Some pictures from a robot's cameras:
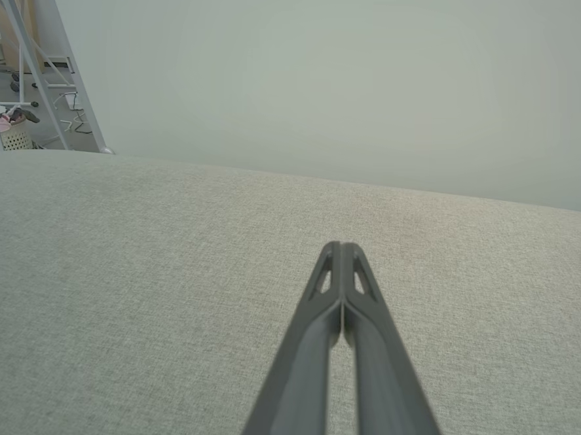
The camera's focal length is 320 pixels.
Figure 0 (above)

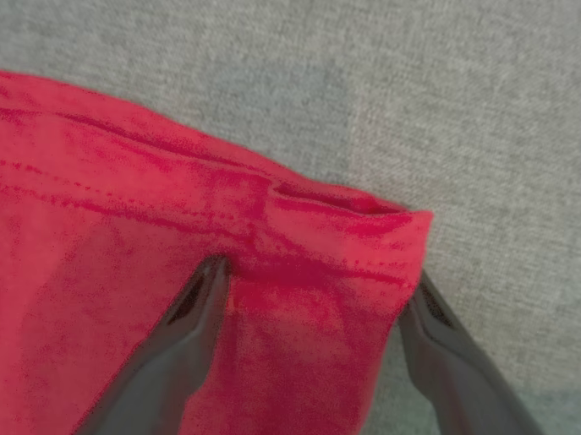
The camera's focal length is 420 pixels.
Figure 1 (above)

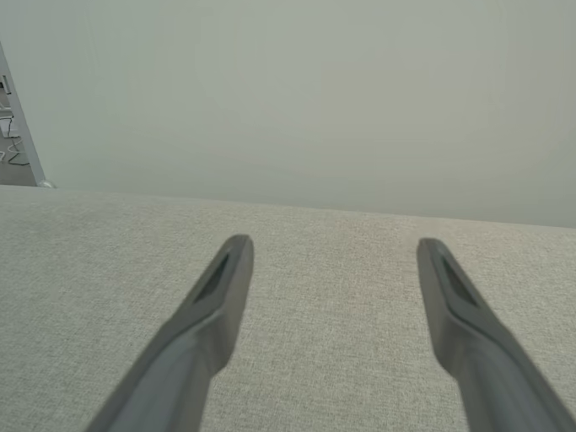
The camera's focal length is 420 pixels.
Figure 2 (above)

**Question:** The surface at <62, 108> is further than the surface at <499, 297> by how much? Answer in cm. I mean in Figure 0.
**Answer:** Approx. 178 cm

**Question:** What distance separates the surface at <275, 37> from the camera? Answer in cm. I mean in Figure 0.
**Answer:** Approx. 59 cm

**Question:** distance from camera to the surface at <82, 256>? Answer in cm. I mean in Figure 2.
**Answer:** Approx. 40 cm

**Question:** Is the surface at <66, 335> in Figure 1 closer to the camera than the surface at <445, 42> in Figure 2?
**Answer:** Yes

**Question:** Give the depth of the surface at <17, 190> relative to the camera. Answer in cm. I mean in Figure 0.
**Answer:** Approx. 45 cm

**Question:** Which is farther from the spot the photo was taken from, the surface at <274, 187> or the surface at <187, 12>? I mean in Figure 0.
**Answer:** The surface at <187, 12>

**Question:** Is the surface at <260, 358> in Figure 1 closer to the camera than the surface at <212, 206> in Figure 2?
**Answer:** Yes

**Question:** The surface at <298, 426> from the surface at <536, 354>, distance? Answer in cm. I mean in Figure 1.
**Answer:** Approx. 5 cm

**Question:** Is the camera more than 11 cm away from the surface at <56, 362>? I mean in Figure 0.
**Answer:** Yes

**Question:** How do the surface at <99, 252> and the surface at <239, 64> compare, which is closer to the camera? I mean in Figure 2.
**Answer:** The surface at <99, 252>

